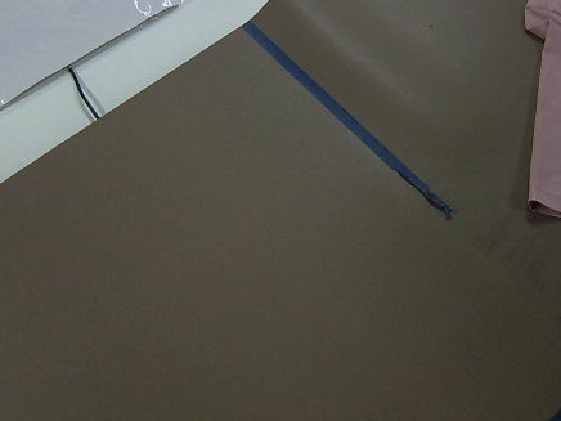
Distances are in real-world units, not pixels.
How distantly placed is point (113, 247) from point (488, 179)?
0.956 feet

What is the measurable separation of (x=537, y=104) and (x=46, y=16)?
0.546 meters

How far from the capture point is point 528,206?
444 millimetres

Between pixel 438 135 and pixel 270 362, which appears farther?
pixel 438 135

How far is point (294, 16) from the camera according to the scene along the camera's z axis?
1.762 feet

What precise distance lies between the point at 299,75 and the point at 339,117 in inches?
2.17

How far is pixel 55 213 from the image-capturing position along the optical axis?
47.9 cm

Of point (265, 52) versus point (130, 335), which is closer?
point (130, 335)

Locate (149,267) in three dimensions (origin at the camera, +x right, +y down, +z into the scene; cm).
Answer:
(-9.6, 4.2, 45.3)

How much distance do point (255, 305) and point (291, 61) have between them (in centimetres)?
21.8

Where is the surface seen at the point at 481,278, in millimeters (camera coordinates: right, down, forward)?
(145, 49, 426)

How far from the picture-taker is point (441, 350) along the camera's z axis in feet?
1.339

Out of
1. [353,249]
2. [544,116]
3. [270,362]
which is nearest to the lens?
[270,362]

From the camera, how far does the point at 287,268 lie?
1.451ft

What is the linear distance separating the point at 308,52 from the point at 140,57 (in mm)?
231

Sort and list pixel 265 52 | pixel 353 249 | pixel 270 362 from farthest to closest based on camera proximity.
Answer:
pixel 265 52 > pixel 353 249 > pixel 270 362

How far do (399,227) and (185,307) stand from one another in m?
0.167

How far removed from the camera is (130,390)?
16.48 inches

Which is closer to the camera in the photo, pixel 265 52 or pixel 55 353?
pixel 55 353

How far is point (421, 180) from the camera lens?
0.461 meters

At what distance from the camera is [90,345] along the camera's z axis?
0.434 metres

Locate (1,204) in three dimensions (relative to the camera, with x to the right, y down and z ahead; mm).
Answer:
(-219, -5, 486)

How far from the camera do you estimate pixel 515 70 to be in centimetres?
49.6
